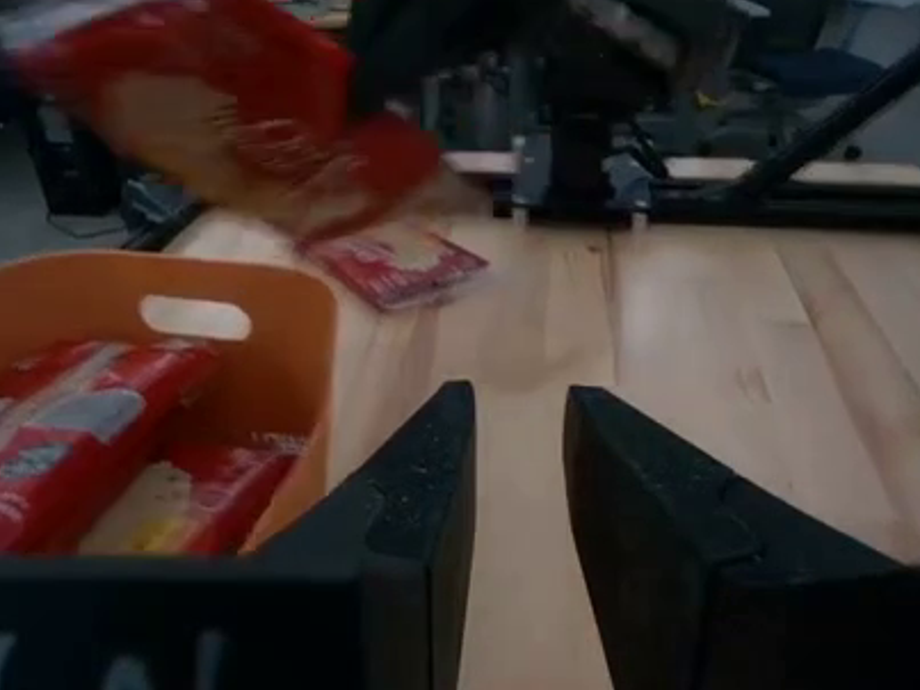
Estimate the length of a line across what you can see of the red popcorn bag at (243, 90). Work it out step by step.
Actual size ≈ 6.2 cm
Endpoints: (182, 182), (293, 17)
Size in pixels = sqrt((293 - 182)^2 + (182 - 17)^2) = 199 px
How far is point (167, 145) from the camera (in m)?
0.220
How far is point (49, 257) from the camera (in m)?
0.372
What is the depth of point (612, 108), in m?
0.644
